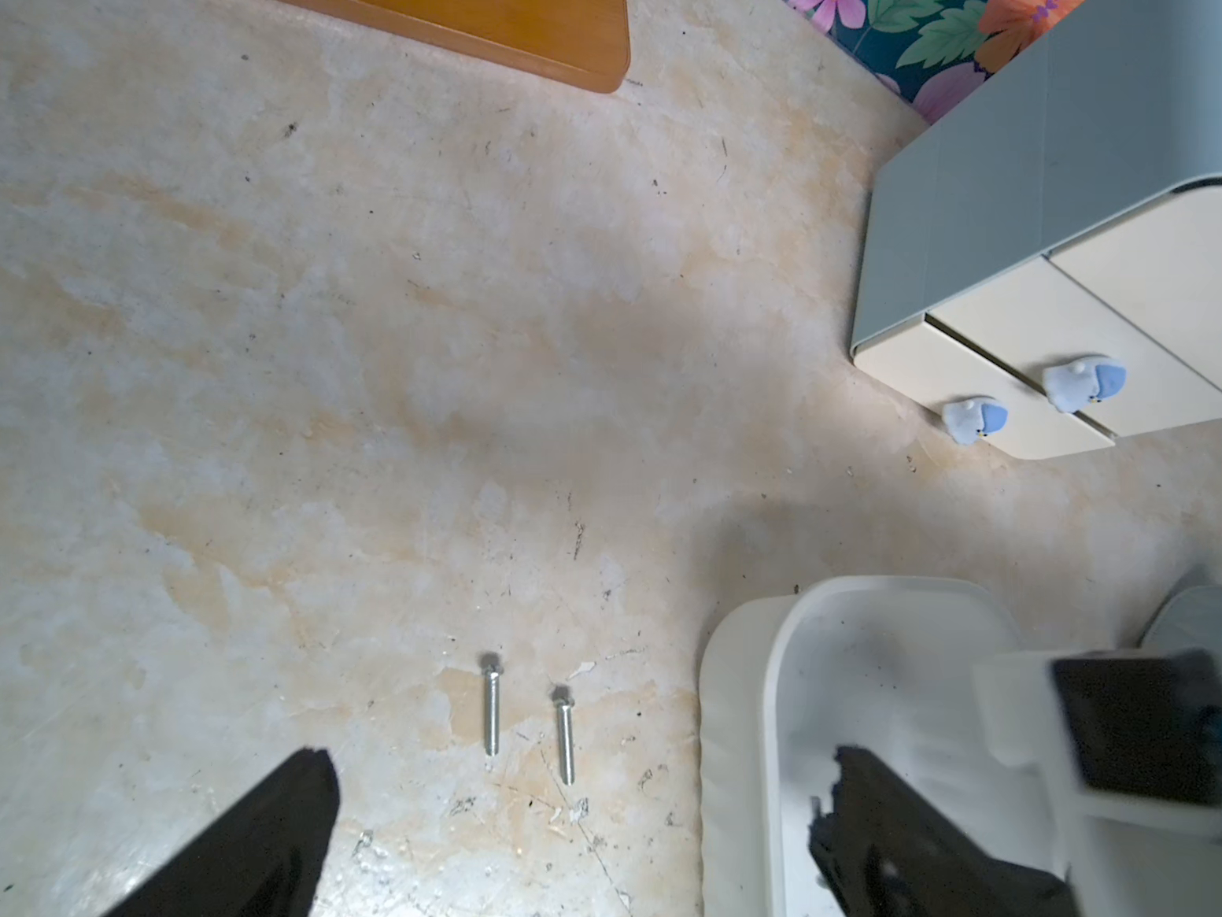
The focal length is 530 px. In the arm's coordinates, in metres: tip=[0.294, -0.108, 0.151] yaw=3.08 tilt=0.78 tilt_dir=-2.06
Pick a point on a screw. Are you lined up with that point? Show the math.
Screw: at (562, 703)
Where the gripper would land, going straight down: (468, 677)
Gap right in the picture ≈ 0.040 m
Gap up in the picture ≈ -0.012 m
Picture right, in the arm's axes = (cos(yaw), sin(yaw)) = (cos(3.08), sin(3.08)) = (-0.998, 0.062)
Picture up, in the arm's axes = (-sin(yaw), cos(yaw)) = (-0.062, -0.998)
Move = gap right × picture right + gap up × picture up = 0.040 × (-0.998, 0.062) + (-0.012) × (-0.062, -0.998) = (-0.039, 0.014) m
Goal = tip + move = (0.294, -0.108) + (-0.039, 0.014) = (0.255, -0.094) m
Distance to move = √((-0.039)² + 0.014²) = 0.041 m
Lined up (within 0.02 m)? 0.041 ≥ 0.02, so no
